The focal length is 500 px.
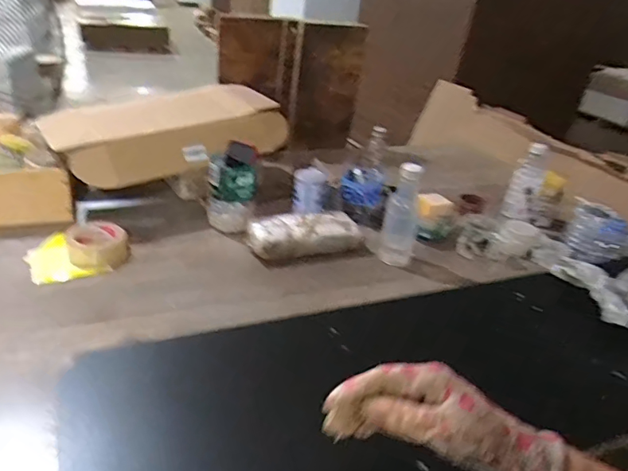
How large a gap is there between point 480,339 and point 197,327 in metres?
0.452

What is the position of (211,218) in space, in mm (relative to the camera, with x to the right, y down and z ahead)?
(-234, -39, 1124)

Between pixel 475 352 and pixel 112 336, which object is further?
pixel 112 336

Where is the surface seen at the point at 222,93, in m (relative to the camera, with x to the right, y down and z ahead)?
(-0.241, -0.373, 1.298)

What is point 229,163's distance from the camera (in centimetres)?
107.8

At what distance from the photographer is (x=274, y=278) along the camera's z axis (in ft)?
3.321

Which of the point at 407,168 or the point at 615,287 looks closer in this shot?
the point at 615,287

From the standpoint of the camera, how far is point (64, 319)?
0.801 meters

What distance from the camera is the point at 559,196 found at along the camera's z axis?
138.3cm

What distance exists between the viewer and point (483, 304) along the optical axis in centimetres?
72.1

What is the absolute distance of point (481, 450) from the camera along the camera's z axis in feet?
1.166

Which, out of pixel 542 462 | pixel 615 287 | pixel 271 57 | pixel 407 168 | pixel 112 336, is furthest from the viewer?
pixel 271 57

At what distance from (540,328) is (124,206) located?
0.954 meters

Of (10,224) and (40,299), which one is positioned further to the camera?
(10,224)

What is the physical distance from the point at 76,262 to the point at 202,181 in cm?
37.1

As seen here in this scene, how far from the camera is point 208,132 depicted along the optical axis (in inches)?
44.42

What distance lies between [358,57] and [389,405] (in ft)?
5.073

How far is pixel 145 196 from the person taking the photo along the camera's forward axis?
4.080ft

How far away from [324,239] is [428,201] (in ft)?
0.946

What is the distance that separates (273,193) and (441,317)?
73.8 centimetres

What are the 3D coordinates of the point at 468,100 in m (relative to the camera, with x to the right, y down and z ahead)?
(0.649, -0.568, 2.105)

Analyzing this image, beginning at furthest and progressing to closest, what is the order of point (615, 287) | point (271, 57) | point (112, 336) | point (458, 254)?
point (271, 57) > point (458, 254) > point (112, 336) > point (615, 287)

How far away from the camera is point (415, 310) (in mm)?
707
